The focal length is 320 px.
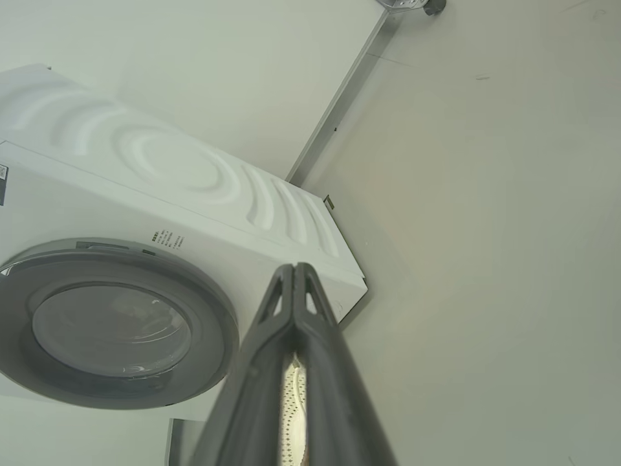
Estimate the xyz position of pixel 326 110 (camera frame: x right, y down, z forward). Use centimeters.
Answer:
(5.2, -41.5, 108.4)

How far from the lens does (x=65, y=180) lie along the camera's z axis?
41.2cm

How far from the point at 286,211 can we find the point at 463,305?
404mm

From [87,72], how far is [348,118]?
2.627 feet

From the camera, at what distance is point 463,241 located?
0.55 m

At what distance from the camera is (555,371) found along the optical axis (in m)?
0.38

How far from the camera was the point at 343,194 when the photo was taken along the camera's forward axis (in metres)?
0.95

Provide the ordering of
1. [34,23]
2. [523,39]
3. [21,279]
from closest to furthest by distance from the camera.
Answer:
[21,279] < [523,39] < [34,23]

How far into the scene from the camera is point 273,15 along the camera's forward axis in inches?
35.66

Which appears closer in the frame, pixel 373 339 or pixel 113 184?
pixel 113 184

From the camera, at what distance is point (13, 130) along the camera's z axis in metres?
0.42

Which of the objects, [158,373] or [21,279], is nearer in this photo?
[21,279]

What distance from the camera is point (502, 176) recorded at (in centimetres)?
53.2

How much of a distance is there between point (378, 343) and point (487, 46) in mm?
650

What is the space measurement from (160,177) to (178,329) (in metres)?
0.32

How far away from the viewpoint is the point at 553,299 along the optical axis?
0.41 metres

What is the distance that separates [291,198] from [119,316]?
0.46 m

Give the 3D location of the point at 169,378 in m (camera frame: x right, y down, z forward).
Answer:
(-0.310, 0.320, 0.688)

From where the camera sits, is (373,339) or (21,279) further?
(373,339)

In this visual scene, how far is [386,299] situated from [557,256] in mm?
305

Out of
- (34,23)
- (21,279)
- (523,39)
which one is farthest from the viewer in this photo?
(34,23)

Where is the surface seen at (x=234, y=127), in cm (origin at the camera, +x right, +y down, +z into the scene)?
(-25.0, -34.7, 103.2)

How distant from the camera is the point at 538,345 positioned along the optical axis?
1.325 ft
